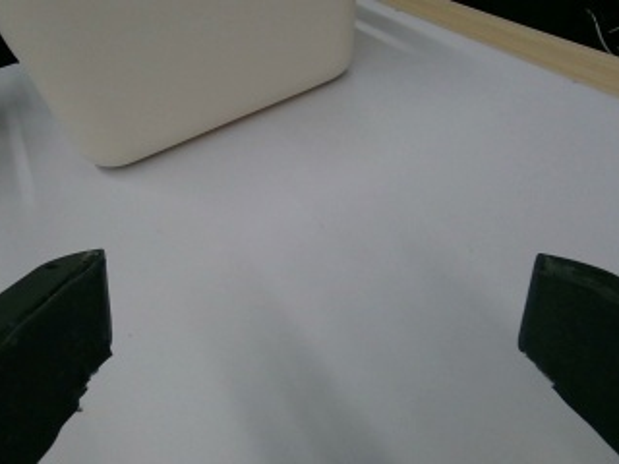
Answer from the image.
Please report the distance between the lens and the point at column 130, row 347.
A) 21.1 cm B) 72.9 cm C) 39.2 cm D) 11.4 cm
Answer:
A) 21.1 cm
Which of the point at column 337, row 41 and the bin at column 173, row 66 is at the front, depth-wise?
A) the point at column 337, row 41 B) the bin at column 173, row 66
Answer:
B) the bin at column 173, row 66
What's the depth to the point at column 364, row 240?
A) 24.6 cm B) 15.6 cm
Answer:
A) 24.6 cm
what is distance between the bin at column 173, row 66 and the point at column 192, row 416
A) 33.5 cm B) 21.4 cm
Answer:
B) 21.4 cm
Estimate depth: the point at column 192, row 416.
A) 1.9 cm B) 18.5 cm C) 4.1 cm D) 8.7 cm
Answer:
B) 18.5 cm
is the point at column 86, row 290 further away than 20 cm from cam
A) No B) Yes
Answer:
A) No
